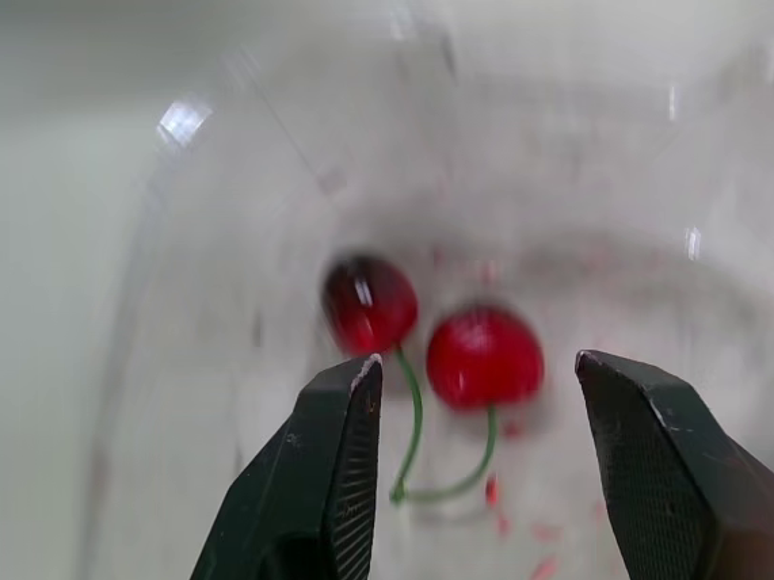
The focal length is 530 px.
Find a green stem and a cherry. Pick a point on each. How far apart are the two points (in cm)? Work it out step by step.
Green stem: pixel (414, 495), depth ≈ 14.6 cm
Cherry: pixel (369, 298), depth ≈ 14.2 cm
Offset across the image ≈ 5.5 cm
Depth offset = 14.6 - 14.2 = 0.4 cm
Straight-line distance = √(offset across the image² + depth offset²) = √(5.5² + 0.4²) = 5.5 cm
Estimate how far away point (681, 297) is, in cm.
14.9
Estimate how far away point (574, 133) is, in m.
0.16
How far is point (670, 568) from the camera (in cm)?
6.5
